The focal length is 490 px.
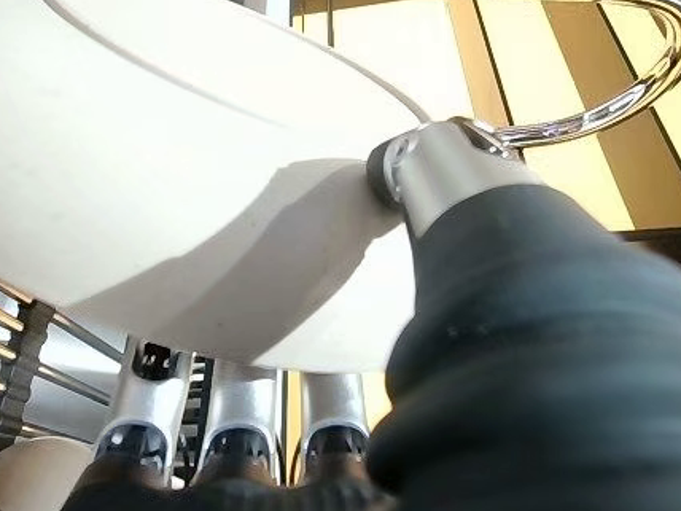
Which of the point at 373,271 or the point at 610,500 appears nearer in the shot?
the point at 610,500

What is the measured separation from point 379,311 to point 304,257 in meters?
0.02

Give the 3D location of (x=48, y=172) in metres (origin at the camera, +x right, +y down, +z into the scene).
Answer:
(-0.052, -0.015, 0.082)

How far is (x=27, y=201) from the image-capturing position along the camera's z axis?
0.269 feet

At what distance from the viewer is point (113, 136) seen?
0.09 metres

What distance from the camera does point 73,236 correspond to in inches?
3.32

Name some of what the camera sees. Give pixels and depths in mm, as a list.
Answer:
- plate (136, 158): 86 mm

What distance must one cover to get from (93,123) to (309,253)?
4.8 cm

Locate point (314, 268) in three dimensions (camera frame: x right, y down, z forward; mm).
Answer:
(-5, 3, 99)

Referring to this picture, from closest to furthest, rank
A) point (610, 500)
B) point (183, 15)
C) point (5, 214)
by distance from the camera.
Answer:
point (610, 500), point (5, 214), point (183, 15)

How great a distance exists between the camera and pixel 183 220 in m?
0.09

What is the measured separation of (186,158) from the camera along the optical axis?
89 millimetres

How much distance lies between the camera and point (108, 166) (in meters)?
0.08

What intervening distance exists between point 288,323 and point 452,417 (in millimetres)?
55

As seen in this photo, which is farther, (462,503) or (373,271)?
(373,271)

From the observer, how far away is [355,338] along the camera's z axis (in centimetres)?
10.6

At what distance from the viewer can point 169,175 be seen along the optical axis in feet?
0.29

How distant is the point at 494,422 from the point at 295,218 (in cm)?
5.9
